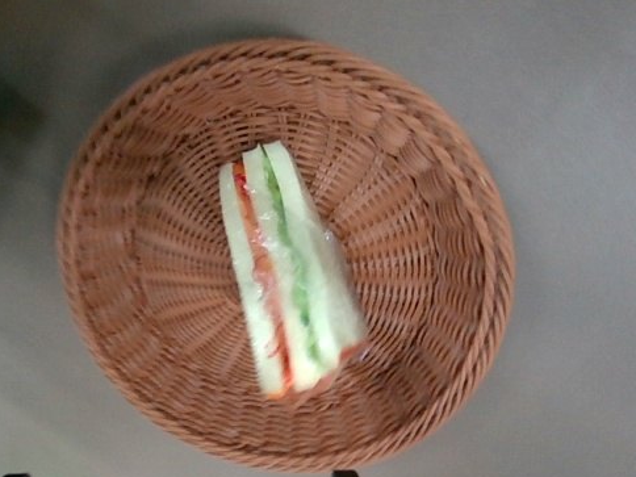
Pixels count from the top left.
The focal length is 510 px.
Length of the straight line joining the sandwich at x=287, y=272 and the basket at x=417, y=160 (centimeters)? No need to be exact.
Roughly 10 centimeters.

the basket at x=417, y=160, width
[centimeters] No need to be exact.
Roughly 29 centimeters.

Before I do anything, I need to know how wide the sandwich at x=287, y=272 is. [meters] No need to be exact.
Roughly 0.06 meters.

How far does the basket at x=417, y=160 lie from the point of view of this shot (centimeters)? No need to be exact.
Roughly 29 centimeters.

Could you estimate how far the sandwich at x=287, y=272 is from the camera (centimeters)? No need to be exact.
Roughly 28 centimeters.

